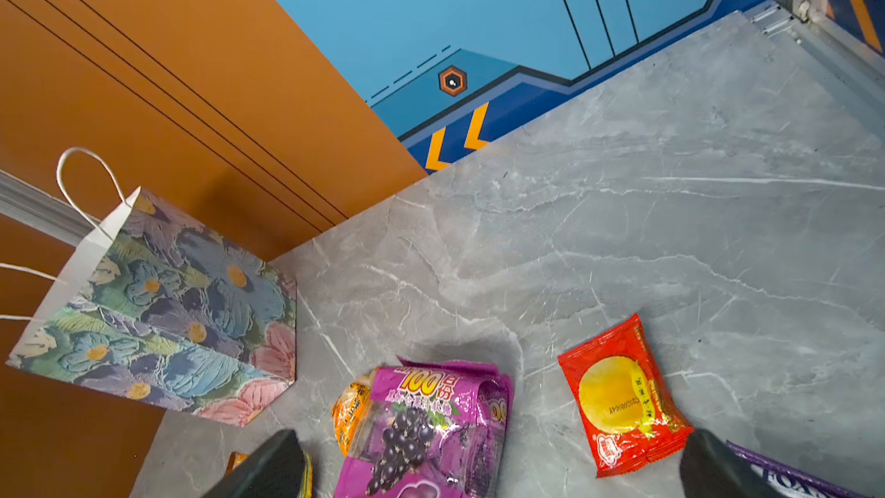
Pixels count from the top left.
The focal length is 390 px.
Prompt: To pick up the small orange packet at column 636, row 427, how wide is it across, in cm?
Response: 7.4 cm or so.

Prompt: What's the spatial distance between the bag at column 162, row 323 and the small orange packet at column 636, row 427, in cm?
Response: Around 53.2 cm.

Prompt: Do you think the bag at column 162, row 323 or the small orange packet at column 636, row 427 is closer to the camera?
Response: Looks like the small orange packet.

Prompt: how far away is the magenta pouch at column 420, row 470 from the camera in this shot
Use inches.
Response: Maybe 13.5 in.

